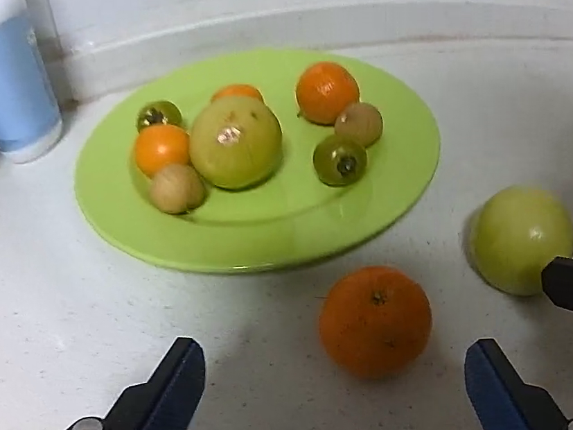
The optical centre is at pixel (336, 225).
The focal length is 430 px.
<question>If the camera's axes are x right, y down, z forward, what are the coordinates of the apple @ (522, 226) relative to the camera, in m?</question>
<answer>[0.078, -0.003, 0.164]</answer>
